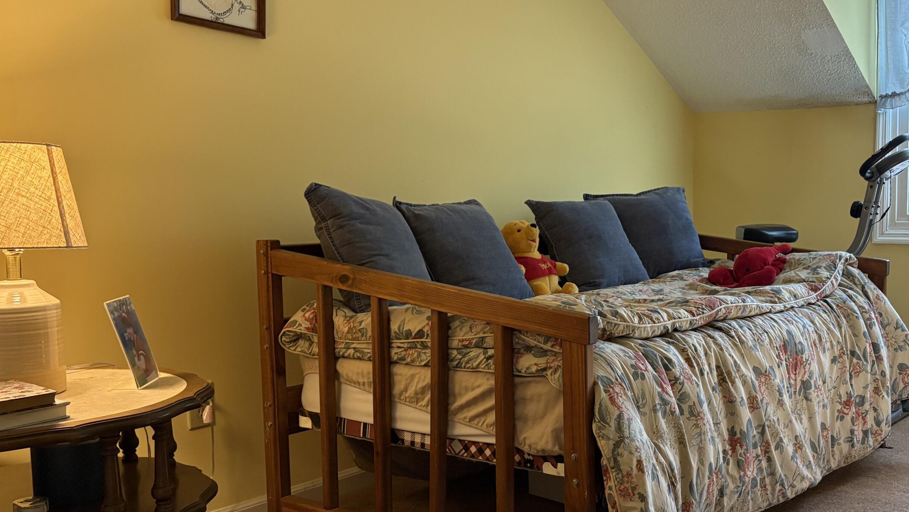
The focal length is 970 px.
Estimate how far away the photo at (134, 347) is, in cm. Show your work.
Edges: (115, 298), (149, 384)
Physical size ≈ 18.4 cm
Size in the image = √((149 - 115)² + (384 - 298)²) = 92 px
Depth = focal length × physical size / size in the image = 970 × 18.4 / 92 = 194.0 cm
